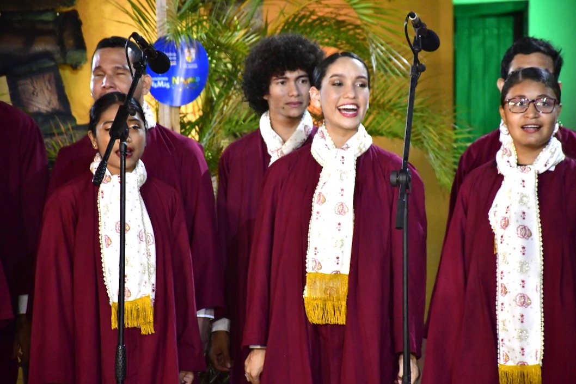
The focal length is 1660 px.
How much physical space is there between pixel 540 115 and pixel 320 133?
1104 mm

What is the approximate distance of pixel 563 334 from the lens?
20.7ft

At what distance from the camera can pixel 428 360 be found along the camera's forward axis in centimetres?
674

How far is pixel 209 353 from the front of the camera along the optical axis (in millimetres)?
8437

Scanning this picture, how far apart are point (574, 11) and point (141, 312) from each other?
6976 millimetres

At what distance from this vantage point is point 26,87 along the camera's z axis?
505 inches

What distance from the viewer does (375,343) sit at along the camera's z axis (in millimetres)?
6687

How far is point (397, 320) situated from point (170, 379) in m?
0.98

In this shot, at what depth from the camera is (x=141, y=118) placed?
24.6 ft

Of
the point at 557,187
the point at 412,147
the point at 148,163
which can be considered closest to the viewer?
the point at 557,187

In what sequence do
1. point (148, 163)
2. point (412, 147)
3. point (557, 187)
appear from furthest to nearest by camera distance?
1. point (412, 147)
2. point (148, 163)
3. point (557, 187)

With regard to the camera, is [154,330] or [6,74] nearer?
[154,330]

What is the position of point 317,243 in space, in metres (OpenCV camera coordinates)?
(0.12, 0.21, 6.95)

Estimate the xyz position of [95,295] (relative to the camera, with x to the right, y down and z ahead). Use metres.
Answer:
(-0.81, 0.44, 7.00)

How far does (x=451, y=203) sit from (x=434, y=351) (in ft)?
5.33

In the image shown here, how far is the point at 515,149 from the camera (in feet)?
22.4

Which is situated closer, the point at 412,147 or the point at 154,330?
the point at 154,330

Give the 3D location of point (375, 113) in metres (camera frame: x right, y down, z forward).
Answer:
(0.63, -0.56, 11.87)

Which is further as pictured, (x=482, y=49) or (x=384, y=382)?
(x=482, y=49)

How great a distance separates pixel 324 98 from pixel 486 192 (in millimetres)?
967

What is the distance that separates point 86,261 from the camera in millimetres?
7035

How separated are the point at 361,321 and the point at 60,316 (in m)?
1.27

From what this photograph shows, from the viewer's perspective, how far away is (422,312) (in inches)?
276
